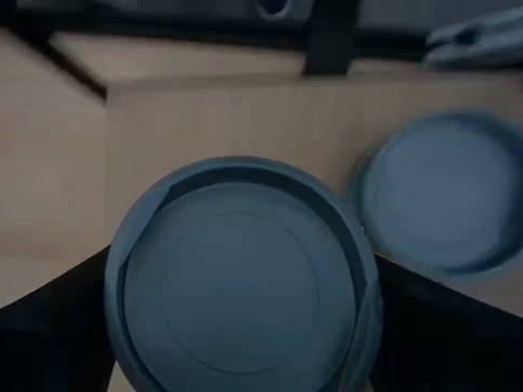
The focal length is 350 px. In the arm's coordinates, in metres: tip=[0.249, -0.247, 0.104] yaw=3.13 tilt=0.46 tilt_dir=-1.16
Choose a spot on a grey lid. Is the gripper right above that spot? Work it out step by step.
Grey lid: pixel (242, 294)
Where the gripper would land: (242, 260)
Offset right in the image ≈ 0.003 m
Offset up in the image ≈ -0.005 m
Image right, in the arm's axes = (cos(yaw), sin(yaw)) = (cos(3.13), sin(3.13)) = (-1.000, 0.012)
Image up, in the arm's axes = (-sin(yaw), cos(yaw)) = (-0.012, -1.000)
Move = offset right * image right + offset up * image up = 0.003 * (-1.000, 0.012) + (-0.005) * (-0.012, -1.000) = (-0.003, 0.005) m
Goal = tip + move = (0.249, -0.247) + (-0.003, 0.005) = (0.246, -0.242) m
Length of the move = sqrt((-0.003)^2 + 0.005^2) = 0.006 m
Lined up (within 0.02 m)? 0.006 < 0.02, so yes
